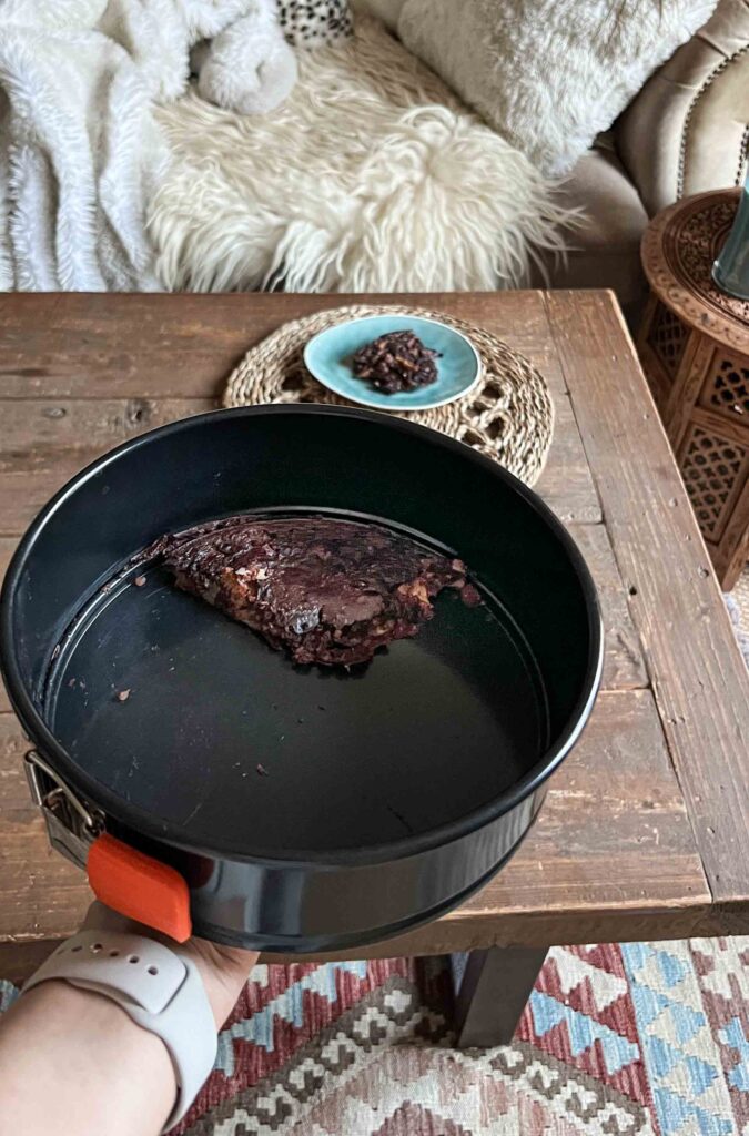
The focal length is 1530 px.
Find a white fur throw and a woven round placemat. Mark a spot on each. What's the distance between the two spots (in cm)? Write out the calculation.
White fur throw: at (347, 184), depth ≈ 214.5 cm
Woven round placemat: at (469, 418), depth ≈ 164.0 cm
Offset in the image plane ≈ 40.1 cm
Depth offset = 214.5 - 164.0 = 50.5 cm
Distance = sqrt(offset in the image plane^2 + depth offset^2) = sqrt(40.1^2 + 50.5^2) = 64.5 cm
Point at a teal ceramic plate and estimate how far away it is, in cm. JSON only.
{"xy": [368, 330], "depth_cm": 171.5}
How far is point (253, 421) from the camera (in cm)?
128.3
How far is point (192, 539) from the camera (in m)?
1.314
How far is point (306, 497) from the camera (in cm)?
134.6
